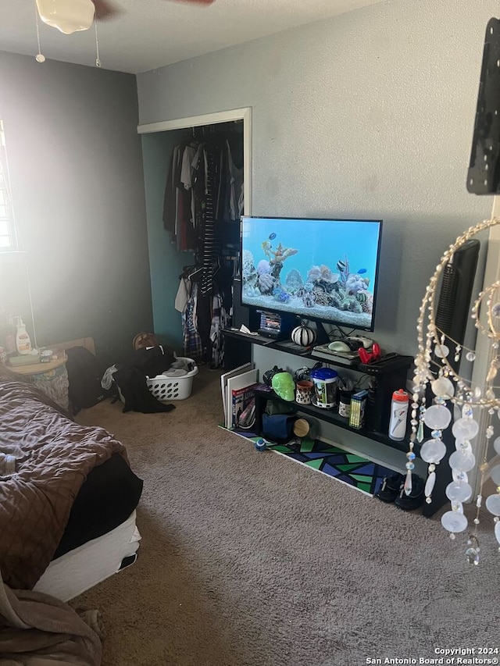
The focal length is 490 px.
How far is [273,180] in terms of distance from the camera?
3.06 metres

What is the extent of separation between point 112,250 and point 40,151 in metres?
0.88

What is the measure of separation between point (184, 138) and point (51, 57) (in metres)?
1.15

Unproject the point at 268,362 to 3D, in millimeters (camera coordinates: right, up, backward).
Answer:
(126, -204, -3373)

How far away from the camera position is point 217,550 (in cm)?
216

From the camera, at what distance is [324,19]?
2611 millimetres

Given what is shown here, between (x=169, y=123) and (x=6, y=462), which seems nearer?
(x=6, y=462)

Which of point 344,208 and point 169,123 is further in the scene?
point 169,123

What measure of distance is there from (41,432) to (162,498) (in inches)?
28.1

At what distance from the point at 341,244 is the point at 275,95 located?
1056mm

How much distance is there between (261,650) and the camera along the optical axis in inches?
66.3

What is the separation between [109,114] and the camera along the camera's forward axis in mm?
3779

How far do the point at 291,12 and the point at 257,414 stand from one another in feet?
7.44

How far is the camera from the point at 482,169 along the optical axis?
32.5 inches

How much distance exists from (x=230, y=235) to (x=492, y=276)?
8.08 feet

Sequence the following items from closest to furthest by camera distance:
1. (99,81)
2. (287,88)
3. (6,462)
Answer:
1. (6,462)
2. (287,88)
3. (99,81)

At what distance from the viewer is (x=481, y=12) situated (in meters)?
2.09

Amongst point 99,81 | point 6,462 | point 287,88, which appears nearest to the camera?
point 6,462

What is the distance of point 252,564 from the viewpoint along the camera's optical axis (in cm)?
208

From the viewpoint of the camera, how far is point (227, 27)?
275 cm

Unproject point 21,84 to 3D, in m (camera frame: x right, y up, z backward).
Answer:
(-1.54, 1.68, -3.32)

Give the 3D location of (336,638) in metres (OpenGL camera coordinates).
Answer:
(0.30, -1.08, -1.73)

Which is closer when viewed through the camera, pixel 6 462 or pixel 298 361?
pixel 6 462
